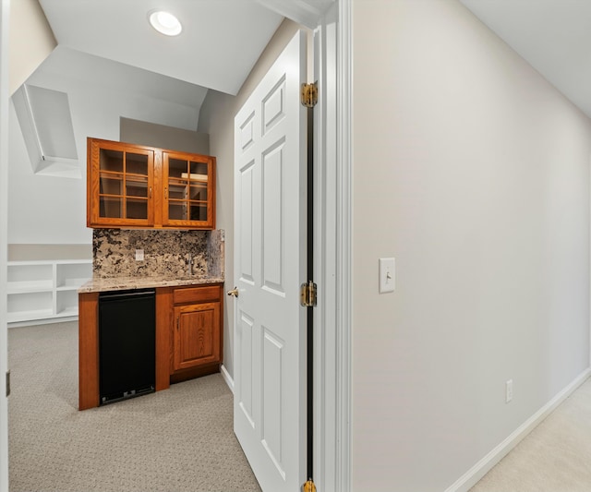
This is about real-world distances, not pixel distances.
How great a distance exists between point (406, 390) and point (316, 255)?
27.9 inches

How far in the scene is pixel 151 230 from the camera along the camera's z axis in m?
2.95

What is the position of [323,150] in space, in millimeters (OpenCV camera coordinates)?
(106, -357, 1060)

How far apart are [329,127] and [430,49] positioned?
687mm

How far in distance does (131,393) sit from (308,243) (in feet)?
7.01

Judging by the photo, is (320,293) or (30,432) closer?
(320,293)

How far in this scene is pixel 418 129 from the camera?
4.01ft

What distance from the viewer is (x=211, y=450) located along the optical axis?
173cm

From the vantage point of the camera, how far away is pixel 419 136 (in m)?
1.23

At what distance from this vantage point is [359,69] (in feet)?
3.39

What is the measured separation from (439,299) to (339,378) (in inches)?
24.8

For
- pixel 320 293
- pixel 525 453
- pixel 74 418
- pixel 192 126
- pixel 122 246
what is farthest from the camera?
pixel 192 126

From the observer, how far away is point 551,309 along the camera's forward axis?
204cm

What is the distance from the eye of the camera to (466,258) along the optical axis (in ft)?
4.68

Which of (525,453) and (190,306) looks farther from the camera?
(190,306)

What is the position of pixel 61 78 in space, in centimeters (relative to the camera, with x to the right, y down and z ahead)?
(-249, -178, 300)

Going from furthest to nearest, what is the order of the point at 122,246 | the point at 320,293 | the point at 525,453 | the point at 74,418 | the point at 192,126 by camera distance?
the point at 192,126, the point at 122,246, the point at 74,418, the point at 525,453, the point at 320,293

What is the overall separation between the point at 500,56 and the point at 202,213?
2.62 metres

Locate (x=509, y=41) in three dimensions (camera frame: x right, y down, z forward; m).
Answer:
(1.22, -1.17, 1.61)

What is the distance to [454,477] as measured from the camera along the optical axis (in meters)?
1.42

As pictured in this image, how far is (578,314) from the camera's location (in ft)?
7.89

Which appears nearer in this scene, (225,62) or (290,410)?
(290,410)

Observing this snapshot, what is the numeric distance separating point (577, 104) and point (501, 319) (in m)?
2.04
